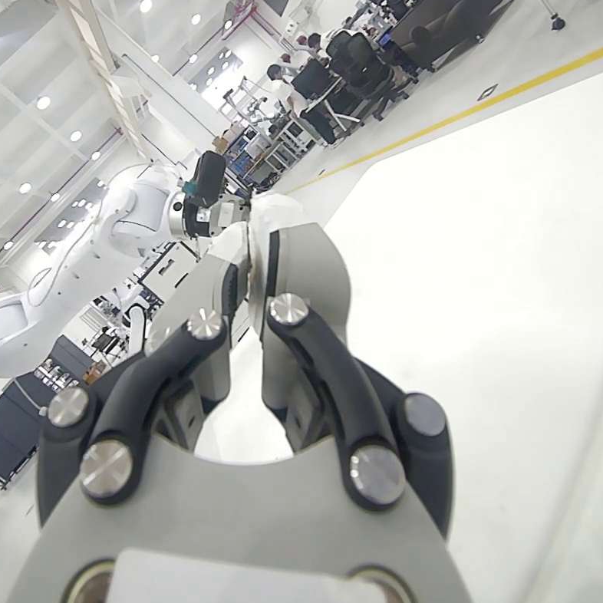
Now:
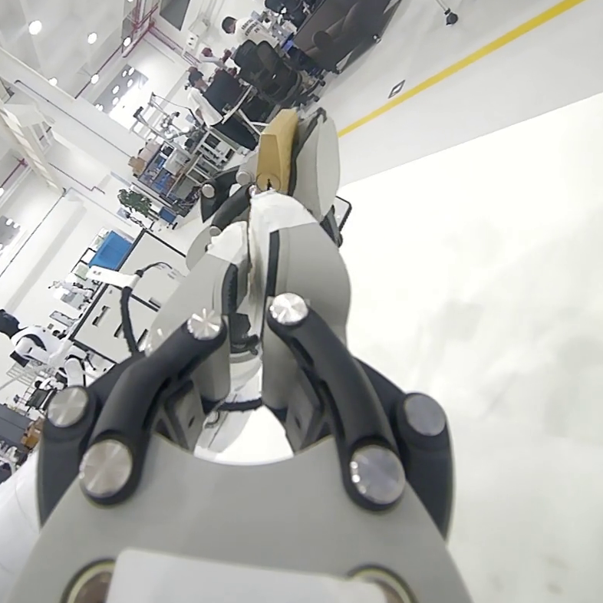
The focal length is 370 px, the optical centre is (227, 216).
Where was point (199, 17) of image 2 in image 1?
[302, 4]
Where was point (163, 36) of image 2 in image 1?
[263, 21]
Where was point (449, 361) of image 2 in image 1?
[392, 272]
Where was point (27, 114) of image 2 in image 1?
[128, 86]
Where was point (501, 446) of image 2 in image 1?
[398, 315]
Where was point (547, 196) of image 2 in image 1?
[496, 161]
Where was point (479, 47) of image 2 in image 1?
[585, 55]
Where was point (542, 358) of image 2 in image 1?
[444, 264]
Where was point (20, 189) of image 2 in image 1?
[114, 155]
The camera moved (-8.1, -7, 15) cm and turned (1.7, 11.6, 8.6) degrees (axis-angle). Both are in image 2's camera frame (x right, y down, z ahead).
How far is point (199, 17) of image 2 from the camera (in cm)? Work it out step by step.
Same point in image 1: (302, 4)
Lens distortion: small
Without the rotation = (302, 4) rotated by (-1.7, -11.6, -8.6) degrees = (195, 18)
Disparity in x = 195 - 199 = -4 px, too small to triangulate
Depth ≈ 612.1 cm
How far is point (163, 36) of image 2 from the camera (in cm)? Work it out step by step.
Same point in image 1: (263, 21)
Lens distortion: small
Without the rotation = (263, 21) rotated by (-1.7, -11.6, -8.6) degrees = (159, 36)
Disparity in x = 159 - 163 = -4 px, too small to triangulate
Depth ≈ 630.6 cm
